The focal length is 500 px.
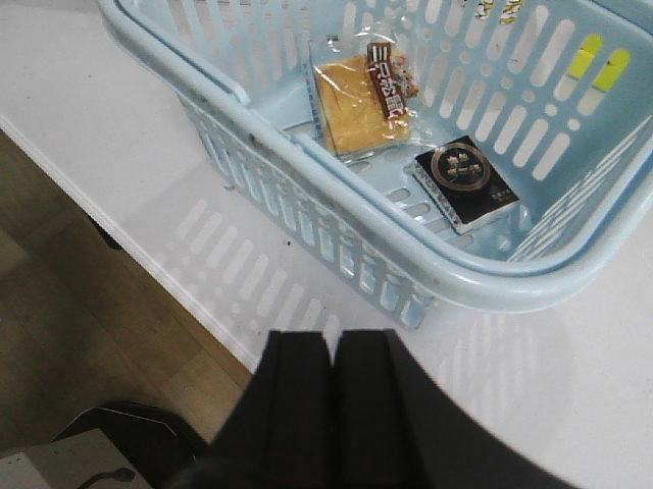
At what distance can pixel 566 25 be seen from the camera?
1.055ft

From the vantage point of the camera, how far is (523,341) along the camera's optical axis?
0.38 metres

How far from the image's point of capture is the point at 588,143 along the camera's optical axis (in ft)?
1.16

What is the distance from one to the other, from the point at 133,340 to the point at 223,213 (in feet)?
2.92

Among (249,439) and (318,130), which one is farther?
(318,130)

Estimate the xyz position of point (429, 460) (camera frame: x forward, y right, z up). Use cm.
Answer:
(6.8, 1.4, -3.1)

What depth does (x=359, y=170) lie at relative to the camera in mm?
445

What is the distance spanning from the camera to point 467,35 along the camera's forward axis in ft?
1.23

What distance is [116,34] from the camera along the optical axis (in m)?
0.28

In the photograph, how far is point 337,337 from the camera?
0.39 metres

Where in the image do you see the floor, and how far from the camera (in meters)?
(71, 306), 1.236 meters

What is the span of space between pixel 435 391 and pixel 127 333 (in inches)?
48.68

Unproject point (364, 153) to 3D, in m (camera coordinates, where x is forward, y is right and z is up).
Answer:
(0.436, 0.036, 0.069)

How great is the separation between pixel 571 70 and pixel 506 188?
0.335ft

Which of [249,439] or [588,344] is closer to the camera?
[249,439]

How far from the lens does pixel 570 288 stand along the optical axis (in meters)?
0.20

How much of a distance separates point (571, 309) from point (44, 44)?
55.5cm

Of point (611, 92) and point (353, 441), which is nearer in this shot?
point (353, 441)
